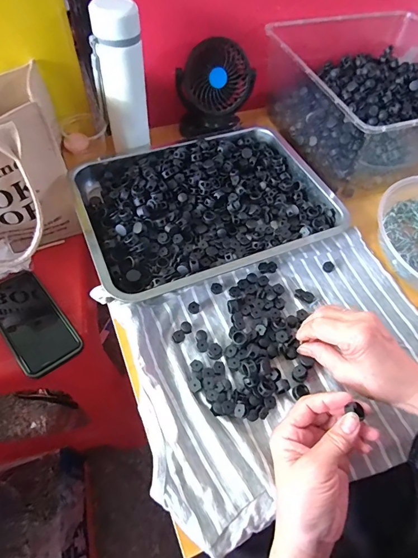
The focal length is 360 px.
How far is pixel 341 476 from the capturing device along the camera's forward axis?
334mm

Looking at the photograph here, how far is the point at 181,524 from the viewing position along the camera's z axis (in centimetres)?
31.8

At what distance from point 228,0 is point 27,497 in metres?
0.839

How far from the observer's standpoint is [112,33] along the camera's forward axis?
431 millimetres

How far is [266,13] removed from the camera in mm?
564

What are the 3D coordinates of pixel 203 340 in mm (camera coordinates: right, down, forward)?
(-6, 71, 415)

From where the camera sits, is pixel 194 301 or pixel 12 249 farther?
pixel 12 249

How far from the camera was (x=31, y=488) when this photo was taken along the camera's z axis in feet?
1.933

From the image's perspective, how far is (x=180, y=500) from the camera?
1.071 feet

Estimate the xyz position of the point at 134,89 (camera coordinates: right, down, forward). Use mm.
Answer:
(-103, -262, 492)

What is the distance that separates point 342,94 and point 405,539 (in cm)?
63.6

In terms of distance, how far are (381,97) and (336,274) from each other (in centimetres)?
34.2

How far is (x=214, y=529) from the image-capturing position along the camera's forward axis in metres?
0.320

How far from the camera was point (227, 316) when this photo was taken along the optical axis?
438mm

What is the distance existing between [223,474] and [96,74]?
0.516 metres

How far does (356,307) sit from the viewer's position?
45.5 cm

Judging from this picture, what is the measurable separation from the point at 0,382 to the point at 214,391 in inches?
13.40

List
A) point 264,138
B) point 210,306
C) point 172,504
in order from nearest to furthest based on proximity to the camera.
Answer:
point 172,504 < point 210,306 < point 264,138

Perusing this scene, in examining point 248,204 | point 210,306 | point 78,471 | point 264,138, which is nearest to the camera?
point 210,306

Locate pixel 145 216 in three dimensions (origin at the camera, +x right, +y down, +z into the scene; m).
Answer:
(-0.085, -0.083, 0.473)

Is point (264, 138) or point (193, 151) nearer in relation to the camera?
point (193, 151)

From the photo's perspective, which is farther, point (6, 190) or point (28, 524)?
point (28, 524)

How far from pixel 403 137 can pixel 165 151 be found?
1.285 ft
